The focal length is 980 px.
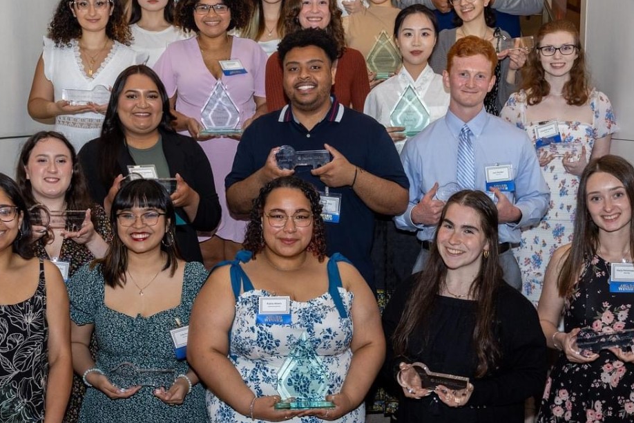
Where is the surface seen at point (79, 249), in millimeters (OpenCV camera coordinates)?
(-952, 155, 3927)

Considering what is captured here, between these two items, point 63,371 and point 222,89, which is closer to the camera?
point 63,371

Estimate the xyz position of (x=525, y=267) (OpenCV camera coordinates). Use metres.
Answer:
(0.95, 0.25, 4.43)

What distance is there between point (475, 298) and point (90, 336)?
4.62ft

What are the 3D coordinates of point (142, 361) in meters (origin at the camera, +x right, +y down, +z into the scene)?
(-0.62, 0.53, 3.46)

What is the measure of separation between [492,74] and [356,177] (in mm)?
787

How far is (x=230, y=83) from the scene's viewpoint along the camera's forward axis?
4.73 metres

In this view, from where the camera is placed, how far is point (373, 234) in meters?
4.25

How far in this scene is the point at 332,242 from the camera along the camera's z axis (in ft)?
12.9

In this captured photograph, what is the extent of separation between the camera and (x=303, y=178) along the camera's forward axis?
3849mm

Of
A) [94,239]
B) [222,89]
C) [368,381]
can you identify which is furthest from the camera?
[222,89]

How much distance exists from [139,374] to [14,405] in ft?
1.42

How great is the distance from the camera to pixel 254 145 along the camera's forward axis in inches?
158

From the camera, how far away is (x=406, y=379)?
3.28 m

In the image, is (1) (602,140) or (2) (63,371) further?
(1) (602,140)

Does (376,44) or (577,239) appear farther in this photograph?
(376,44)

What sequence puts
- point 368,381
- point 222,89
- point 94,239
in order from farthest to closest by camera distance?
point 222,89
point 94,239
point 368,381

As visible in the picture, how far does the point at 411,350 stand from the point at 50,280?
1.28 m

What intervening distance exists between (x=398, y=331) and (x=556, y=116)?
1644 mm

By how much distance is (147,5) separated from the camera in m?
5.22

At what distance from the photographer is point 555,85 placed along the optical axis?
15.1 ft

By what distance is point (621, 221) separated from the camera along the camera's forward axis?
136 inches

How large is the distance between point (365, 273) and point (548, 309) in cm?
75
